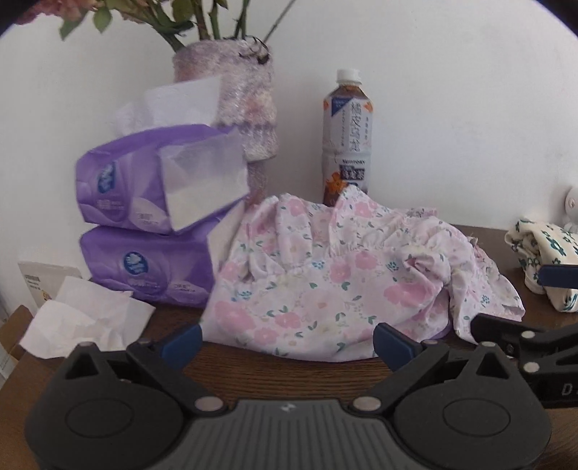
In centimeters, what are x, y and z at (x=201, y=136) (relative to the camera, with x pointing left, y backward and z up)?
(5.7, -15.5, 8.1)

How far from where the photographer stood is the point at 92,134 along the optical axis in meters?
0.378

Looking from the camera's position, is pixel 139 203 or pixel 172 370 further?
pixel 139 203

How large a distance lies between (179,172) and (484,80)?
1.515ft

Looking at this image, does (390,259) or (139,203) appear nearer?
(139,203)

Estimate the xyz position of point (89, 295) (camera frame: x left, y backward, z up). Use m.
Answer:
(0.180, -0.193, -0.030)

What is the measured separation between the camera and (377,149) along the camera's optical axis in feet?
1.162

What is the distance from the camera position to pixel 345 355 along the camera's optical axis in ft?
0.551

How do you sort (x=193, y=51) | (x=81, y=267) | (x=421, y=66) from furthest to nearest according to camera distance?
(x=81, y=267), (x=421, y=66), (x=193, y=51)

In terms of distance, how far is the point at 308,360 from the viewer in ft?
0.564

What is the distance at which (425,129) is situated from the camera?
0.329 metres

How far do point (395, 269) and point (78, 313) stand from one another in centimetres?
26.2

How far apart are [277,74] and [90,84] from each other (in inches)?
14.88

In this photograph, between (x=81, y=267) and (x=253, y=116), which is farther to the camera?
(x=81, y=267)

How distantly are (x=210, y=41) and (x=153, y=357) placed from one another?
0.952 ft

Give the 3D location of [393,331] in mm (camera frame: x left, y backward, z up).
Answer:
(-52, -123, -34)

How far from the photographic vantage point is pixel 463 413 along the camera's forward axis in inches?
1.89

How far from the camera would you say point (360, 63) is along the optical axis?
0.292m

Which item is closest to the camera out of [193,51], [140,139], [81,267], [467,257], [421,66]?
[140,139]

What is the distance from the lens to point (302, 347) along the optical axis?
0.167m

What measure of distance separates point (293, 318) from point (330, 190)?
8.14 inches

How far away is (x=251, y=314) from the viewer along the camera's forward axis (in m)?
0.183

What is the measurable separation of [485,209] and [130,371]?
0.520 m
